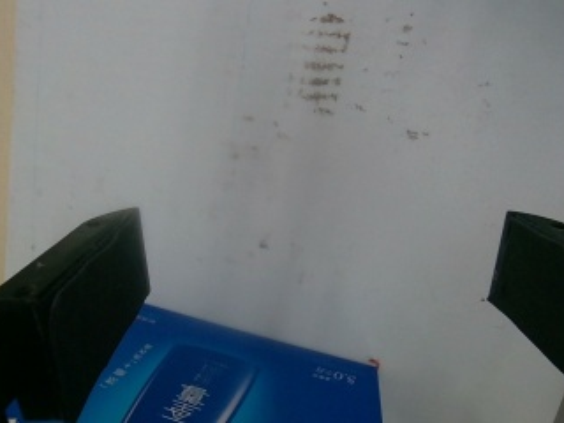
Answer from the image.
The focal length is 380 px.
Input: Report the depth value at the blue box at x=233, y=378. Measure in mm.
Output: 265 mm
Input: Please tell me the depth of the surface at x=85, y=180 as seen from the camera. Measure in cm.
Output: 33.0 cm
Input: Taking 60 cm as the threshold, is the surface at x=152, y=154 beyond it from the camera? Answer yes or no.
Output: no
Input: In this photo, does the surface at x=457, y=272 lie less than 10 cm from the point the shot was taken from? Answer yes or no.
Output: no
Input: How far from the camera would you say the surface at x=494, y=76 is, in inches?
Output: 10.5 in
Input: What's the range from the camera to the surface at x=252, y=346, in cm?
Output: 30.7 cm
